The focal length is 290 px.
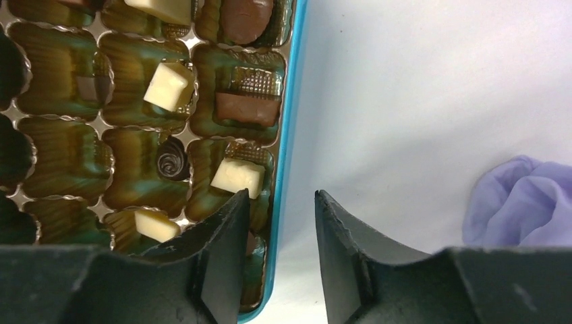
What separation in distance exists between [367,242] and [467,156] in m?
0.135

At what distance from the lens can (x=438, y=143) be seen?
0.178 m

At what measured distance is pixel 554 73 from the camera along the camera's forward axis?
0.166 meters

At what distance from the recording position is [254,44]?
0.148 m

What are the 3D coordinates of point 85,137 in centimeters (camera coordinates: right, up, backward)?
(-11.6, 1.5, -16.8)

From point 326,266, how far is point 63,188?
5.93 inches

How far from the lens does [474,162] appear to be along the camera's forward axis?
0.179m

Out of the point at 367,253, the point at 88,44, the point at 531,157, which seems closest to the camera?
the point at 367,253

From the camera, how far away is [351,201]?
0.620 ft

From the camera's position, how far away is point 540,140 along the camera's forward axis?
17.3 cm

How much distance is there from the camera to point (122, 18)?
5.64 inches

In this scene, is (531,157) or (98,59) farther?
(531,157)

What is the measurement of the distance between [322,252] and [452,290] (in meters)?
0.086

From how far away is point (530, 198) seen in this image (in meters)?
0.146

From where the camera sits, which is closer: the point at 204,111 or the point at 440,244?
the point at 204,111

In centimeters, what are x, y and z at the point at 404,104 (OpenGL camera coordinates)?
(7.2, 3.5, -17.5)

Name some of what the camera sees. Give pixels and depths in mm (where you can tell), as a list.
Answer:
- box [286, 136]
- white block [167, 85]: 144 mm

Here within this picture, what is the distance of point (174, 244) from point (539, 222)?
0.501 feet
